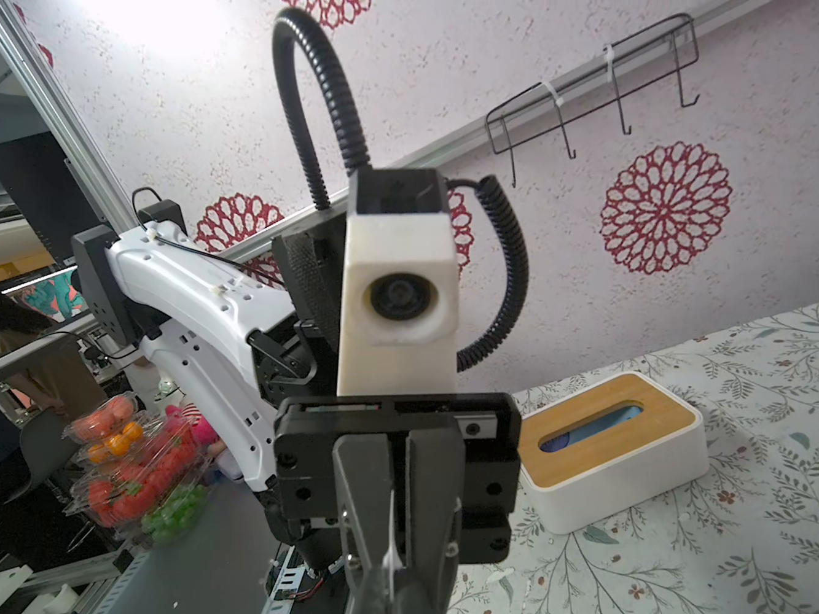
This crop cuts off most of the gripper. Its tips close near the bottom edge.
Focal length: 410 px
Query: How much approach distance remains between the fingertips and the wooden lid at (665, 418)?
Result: approx. 29.2 centimeters
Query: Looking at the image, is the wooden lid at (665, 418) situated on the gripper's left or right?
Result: right
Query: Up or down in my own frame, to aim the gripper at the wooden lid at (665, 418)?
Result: down
